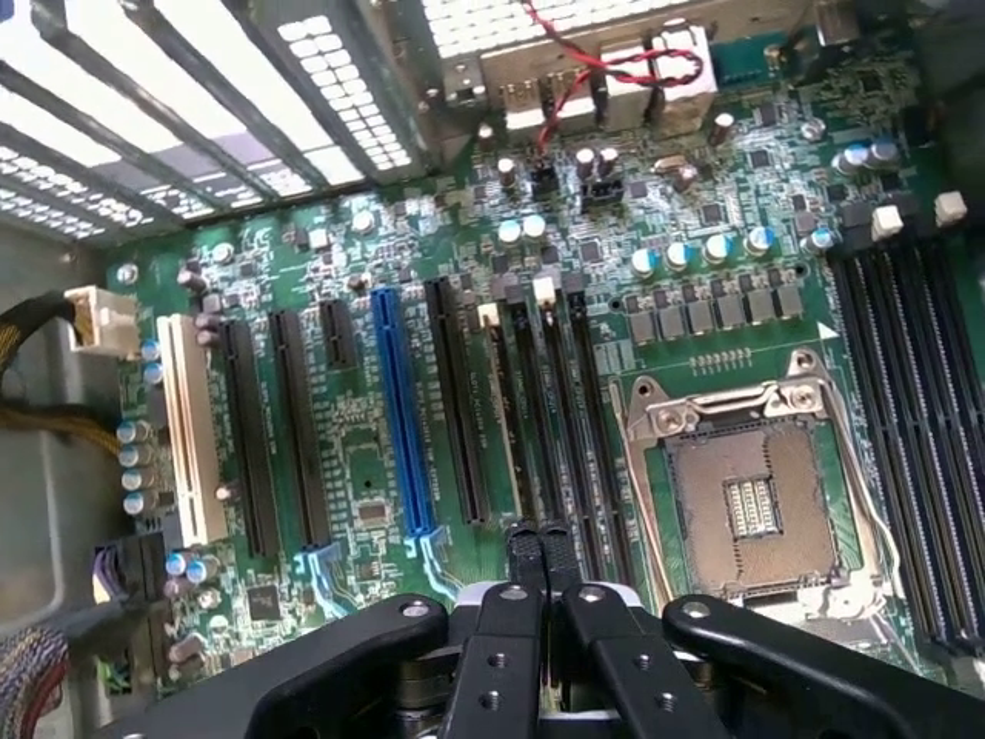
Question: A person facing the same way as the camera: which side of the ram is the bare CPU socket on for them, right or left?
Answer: Right.

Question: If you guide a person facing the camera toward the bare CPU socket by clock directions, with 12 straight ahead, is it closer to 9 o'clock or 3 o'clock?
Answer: 9 o'clock.

